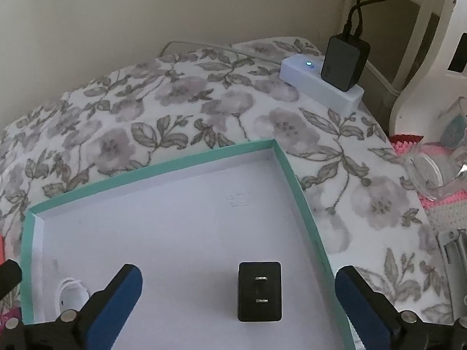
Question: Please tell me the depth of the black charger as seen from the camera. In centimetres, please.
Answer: Approximately 13.1 cm.

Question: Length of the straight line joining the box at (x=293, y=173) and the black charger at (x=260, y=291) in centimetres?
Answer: About 10.4 cm.

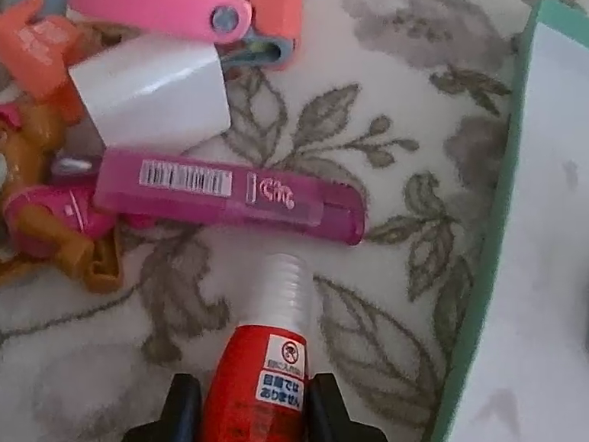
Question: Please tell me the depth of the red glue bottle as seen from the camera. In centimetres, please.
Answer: Approximately 10.3 cm.

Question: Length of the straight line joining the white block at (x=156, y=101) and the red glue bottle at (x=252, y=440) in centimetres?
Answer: About 9.6 cm.

